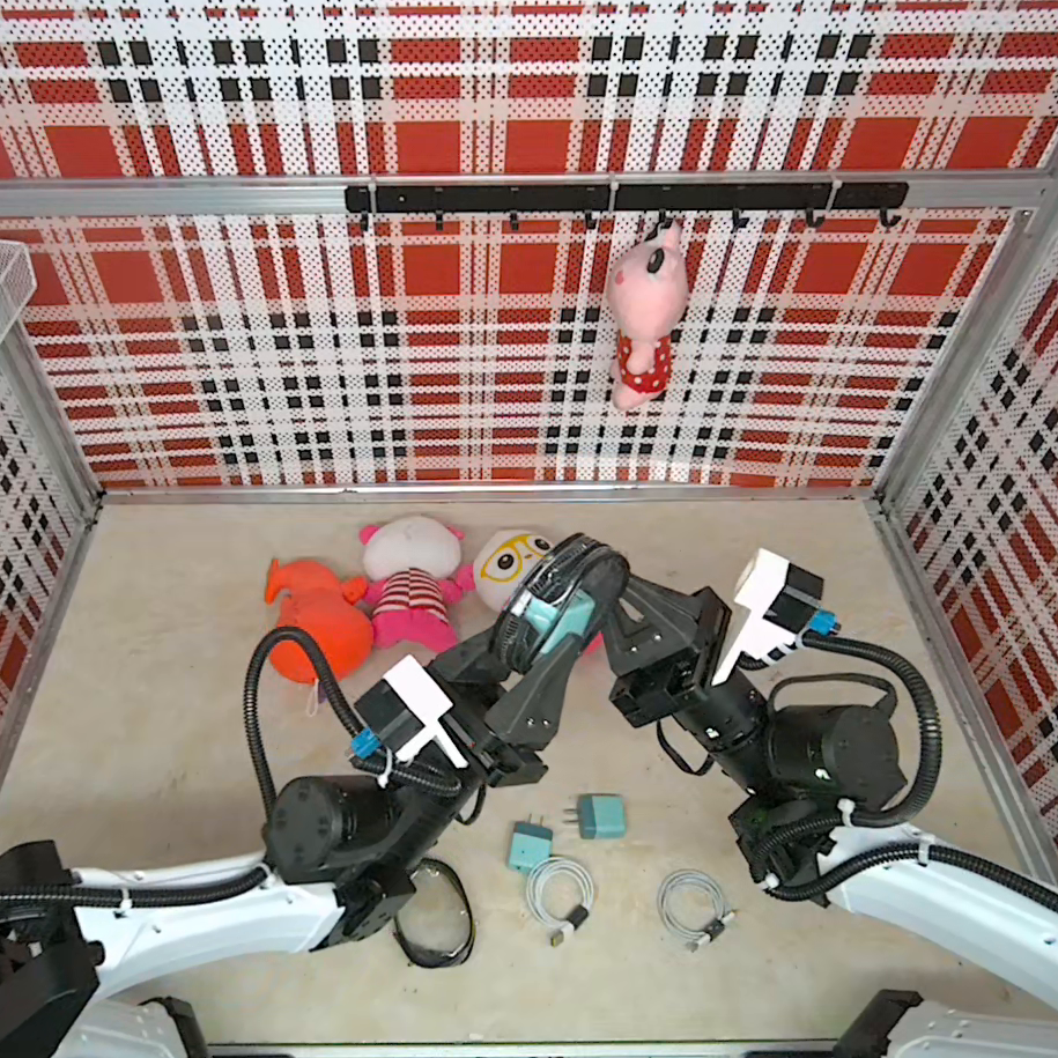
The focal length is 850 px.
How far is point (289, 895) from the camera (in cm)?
54.9
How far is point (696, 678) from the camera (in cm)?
54.9
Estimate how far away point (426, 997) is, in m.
0.807
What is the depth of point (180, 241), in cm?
97.2
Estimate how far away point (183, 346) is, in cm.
109.3
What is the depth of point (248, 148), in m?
0.888
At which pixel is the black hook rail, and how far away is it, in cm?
(493, 197), 90.3 cm
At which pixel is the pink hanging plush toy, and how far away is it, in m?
(649, 276), 0.913 m
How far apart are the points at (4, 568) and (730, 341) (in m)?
0.972
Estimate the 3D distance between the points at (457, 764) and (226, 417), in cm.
79.8
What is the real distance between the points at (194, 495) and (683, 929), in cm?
90.4
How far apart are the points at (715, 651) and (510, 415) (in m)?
0.695
